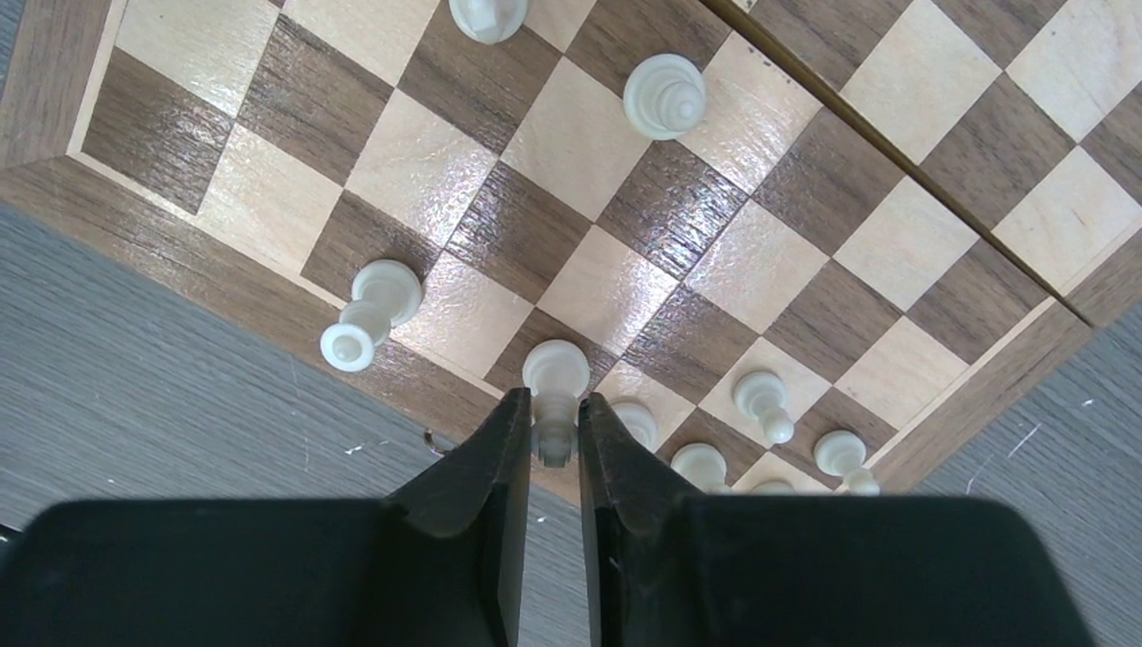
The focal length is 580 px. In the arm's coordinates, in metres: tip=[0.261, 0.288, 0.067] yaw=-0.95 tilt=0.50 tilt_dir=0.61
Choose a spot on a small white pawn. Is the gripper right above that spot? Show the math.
Small white pawn: at (387, 290)
Where the gripper would land: (552, 365)
Gap right in the picture ≈ -0.044 m
Gap up in the picture ≈ 0.024 m
Picture right, in the arm's axes = (cos(yaw), sin(yaw)) = (cos(-0.95), sin(-0.95)) = (0.582, -0.813)
Picture up, in the arm's axes = (-sin(yaw), cos(yaw)) = (0.813, 0.582)
Move = gap right * picture right + gap up * picture up = -0.044 * (0.582, -0.813) + 0.024 * (0.813, 0.582) = (-0.006, 0.050) m
Target = tip + move = (0.261, 0.288) + (-0.006, 0.050) = (0.255, 0.338) m
Length of the move = sqrt((-0.006)^2 + 0.050^2) = 0.050 m
Lined up (within 0.02 m)? 0.050 >= 0.02, so no
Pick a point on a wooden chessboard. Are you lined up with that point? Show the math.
Wooden chessboard: at (259, 142)
Where the gripper would land: (552, 365)
Gap right in the picture ≈ -0.076 m
Gap up in the picture ≈ 0.062 m
Picture right, in the arm's axes = (cos(yaw), sin(yaw)) = (cos(-0.95), sin(-0.95)) = (0.582, -0.813)
Picture up, in the arm's axes = (-sin(yaw), cos(yaw)) = (0.813, 0.582)
Move = gap right * picture right + gap up * picture up = -0.076 * (0.582, -0.813) + 0.062 * (0.813, 0.582) = (0.006, 0.098) m
Target = tip + move = (0.261, 0.288) + (0.006, 0.098) = (0.267, 0.386) m
Length of the move = sqrt(0.006^2 + 0.098^2) = 0.098 m
Lined up (within 0.02 m)? 0.098 >= 0.02, so no
